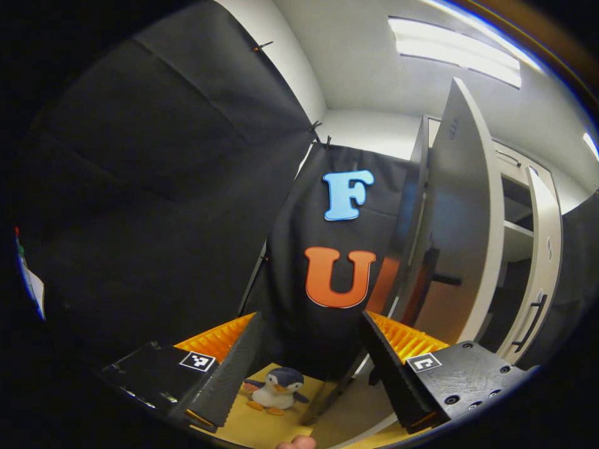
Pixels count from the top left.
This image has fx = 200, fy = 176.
Input: Tell me the distance between the camera and the spot at 248,309.
Output: about 31 inches
Input: Is it the spot at 221,188 or the spot at 375,262 that's farther from the camera?
Output: the spot at 375,262
Input: Of the spot at 169,333 and the spot at 421,182, which has the smaller depth?
Output: the spot at 421,182
Input: How far from the camera would you say the spot at 349,338 is?
Output: about 25 inches
Input: Checking: how far is the spot at 189,325 from my camera right now?
Output: about 22 inches
Input: How distant is the spot at 221,188 from the spot at 375,262?
Output: about 26 inches
Input: Measure how far the spot at 349,338 and the spot at 248,309 are from each other.
Output: about 18 inches
